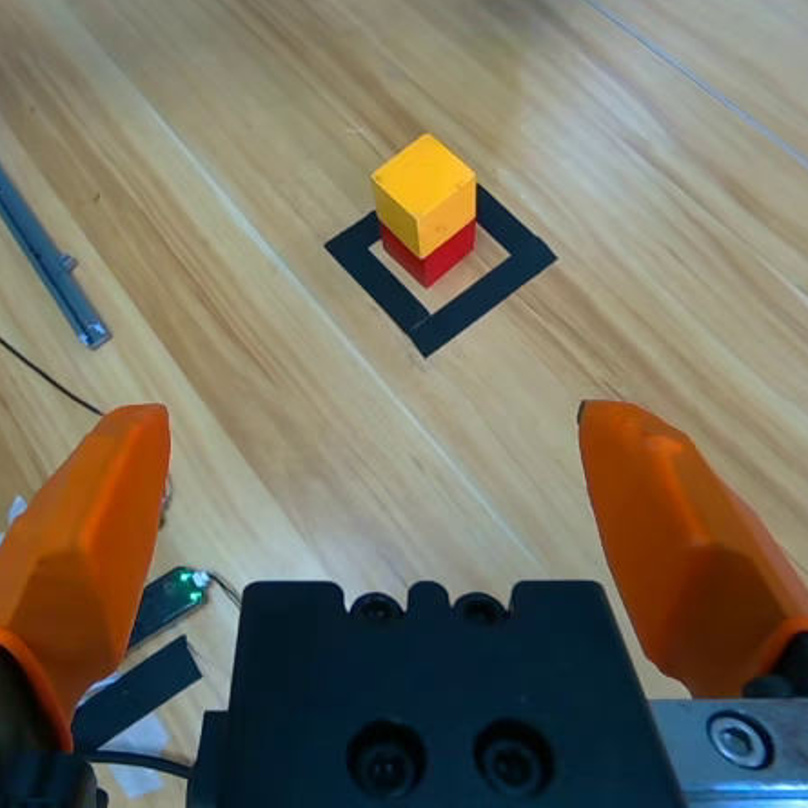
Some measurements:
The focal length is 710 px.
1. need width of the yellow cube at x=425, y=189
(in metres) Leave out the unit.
0.052
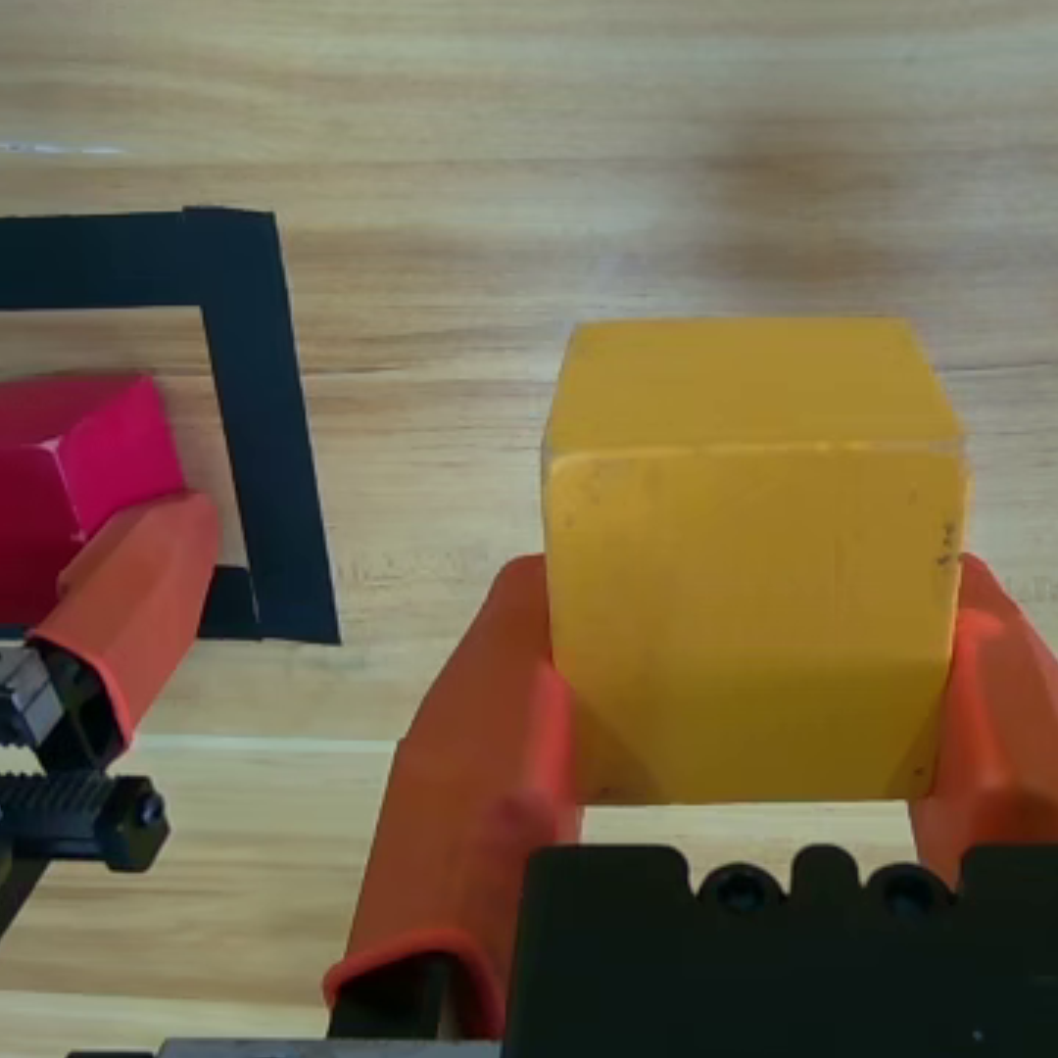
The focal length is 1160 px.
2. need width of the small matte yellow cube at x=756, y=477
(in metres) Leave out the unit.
0.039
